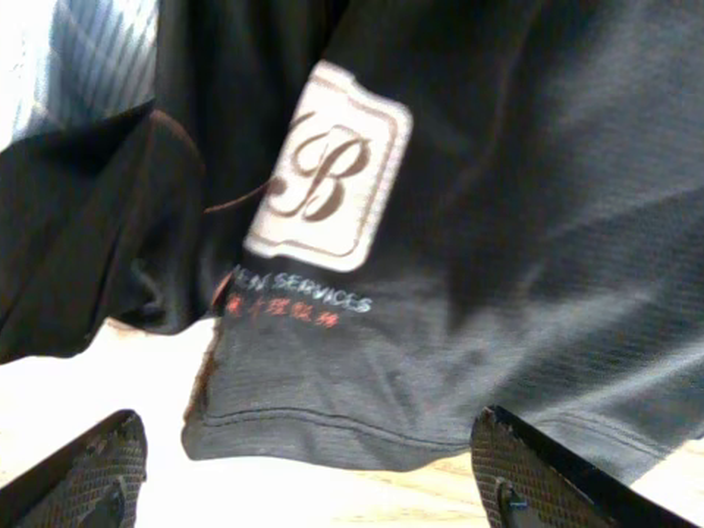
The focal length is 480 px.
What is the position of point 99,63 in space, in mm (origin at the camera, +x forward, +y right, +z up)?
(88, -49, 39)

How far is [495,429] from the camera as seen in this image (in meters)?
0.089

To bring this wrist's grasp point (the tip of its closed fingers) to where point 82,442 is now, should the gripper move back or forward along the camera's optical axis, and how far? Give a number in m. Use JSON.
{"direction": "back", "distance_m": 0.022}

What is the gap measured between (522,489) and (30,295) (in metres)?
0.091

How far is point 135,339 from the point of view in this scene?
115mm

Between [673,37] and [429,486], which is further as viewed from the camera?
[429,486]

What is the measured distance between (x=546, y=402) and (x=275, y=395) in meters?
0.080

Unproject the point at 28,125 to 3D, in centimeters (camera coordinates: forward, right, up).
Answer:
(8.3, -6.0, 2.6)

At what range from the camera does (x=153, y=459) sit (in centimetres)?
12.8

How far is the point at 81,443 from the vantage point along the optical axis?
7.3 cm

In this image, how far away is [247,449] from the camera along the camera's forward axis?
0.133 meters

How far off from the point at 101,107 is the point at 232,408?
0.264 ft

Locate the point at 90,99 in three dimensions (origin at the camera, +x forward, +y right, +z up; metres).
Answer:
(0.089, -0.051, 0.032)

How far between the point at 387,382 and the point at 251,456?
46 millimetres

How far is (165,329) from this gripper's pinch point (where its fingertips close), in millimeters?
39

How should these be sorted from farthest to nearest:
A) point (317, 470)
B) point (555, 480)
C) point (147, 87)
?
1. point (317, 470)
2. point (147, 87)
3. point (555, 480)

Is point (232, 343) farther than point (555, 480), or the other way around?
point (232, 343)

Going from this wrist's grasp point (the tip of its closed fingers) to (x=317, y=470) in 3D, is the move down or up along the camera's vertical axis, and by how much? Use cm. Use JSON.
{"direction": "down", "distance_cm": 2.9}

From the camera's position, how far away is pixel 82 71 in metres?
0.087

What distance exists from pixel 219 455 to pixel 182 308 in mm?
54

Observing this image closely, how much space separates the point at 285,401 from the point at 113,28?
0.318ft

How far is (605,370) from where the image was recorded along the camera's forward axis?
145 millimetres

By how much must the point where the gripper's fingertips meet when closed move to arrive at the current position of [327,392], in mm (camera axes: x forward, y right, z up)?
(36, 3, -1)

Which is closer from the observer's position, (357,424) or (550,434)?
(357,424)

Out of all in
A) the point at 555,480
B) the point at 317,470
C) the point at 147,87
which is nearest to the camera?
the point at 555,480

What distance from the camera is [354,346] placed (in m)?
0.125

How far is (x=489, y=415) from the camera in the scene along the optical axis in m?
0.093
